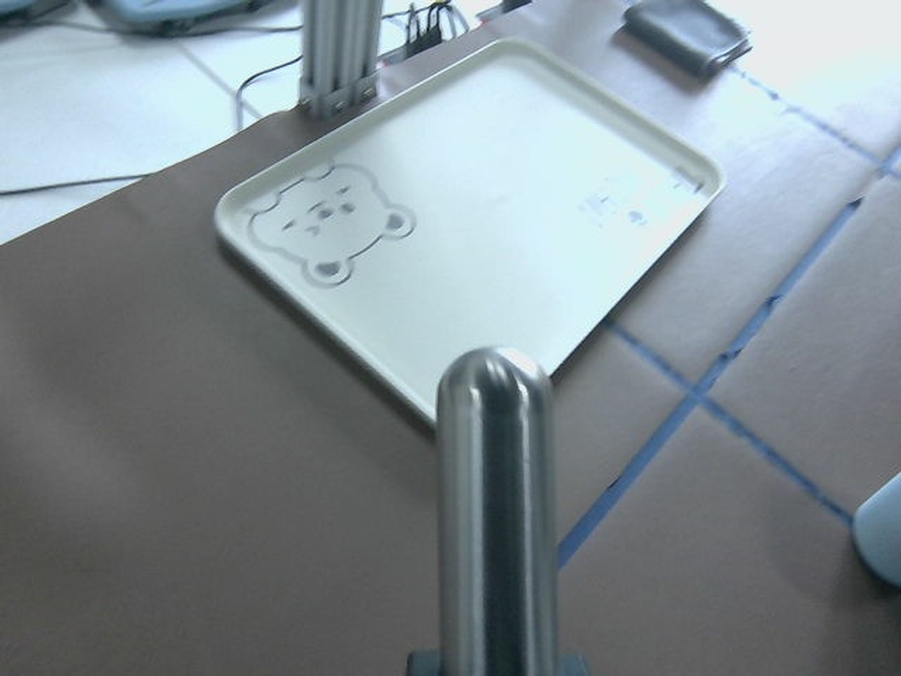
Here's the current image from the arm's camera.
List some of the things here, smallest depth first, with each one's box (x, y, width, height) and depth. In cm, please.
1. light blue cup: [853, 473, 48, 113], 42.2 cm
2. aluminum profile post: [300, 0, 83, 118], 50.6 cm
3. white plastic tray: [215, 39, 509, 382], 53.9 cm
4. gray folded cloth: [624, 0, 126, 77], 68.3 cm

